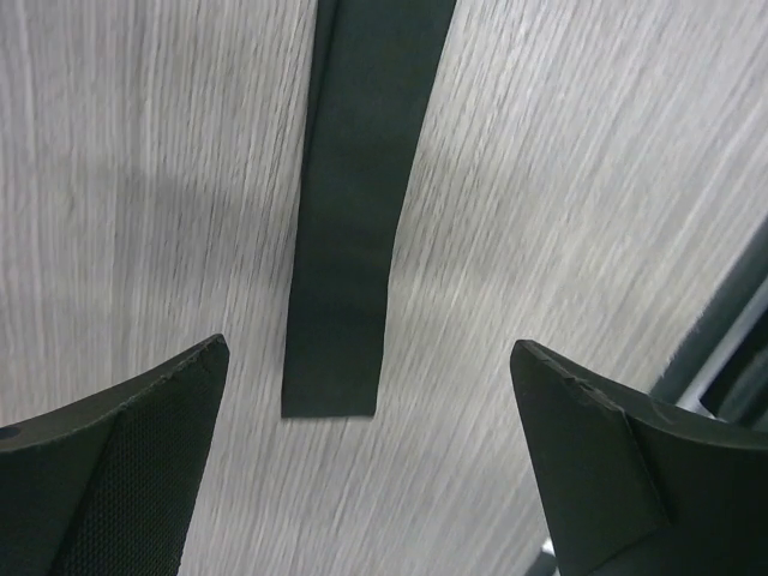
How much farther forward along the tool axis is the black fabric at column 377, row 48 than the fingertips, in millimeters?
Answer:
68 millimeters
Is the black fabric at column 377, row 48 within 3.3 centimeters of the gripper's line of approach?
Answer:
no
